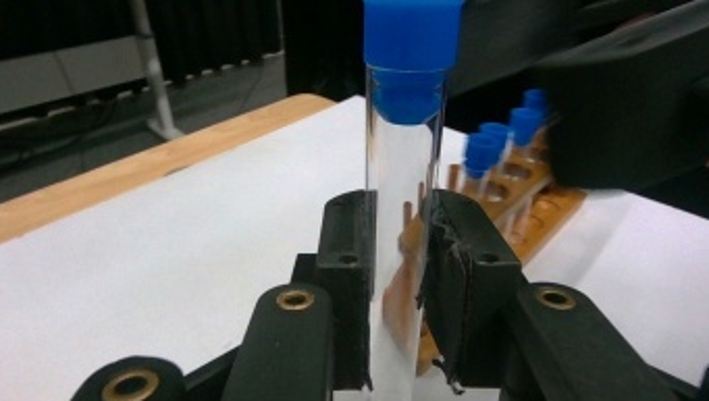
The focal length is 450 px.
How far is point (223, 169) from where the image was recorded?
444 mm

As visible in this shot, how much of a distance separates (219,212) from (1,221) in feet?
0.66

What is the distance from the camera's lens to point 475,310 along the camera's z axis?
7.5cm

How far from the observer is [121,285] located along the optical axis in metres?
0.31

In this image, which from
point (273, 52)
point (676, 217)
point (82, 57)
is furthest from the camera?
point (273, 52)

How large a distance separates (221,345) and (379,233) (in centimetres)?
22.7

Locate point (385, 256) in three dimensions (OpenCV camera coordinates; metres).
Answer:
(0.006, 0.010, 0.082)

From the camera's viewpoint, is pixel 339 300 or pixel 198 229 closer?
pixel 339 300

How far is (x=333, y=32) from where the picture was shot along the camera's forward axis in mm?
1347

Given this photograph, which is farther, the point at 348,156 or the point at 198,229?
the point at 348,156

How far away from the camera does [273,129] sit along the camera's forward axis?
55.9cm

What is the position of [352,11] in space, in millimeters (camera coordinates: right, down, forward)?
(-6, -521, 1260)

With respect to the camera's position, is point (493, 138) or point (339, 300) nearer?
point (339, 300)

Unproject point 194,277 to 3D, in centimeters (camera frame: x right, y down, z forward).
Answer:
(-11.4, 5.5, 32.0)

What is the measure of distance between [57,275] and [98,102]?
203.1cm

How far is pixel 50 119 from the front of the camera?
6.364 ft

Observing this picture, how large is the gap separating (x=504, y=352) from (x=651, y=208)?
1.338ft

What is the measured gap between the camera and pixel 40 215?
40.8 centimetres

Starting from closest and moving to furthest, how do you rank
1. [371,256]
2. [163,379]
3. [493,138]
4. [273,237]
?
[163,379] < [371,256] < [493,138] < [273,237]

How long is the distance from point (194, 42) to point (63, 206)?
205.6cm

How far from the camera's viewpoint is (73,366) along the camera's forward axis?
0.846 ft

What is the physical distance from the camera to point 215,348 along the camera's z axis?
0.27 metres
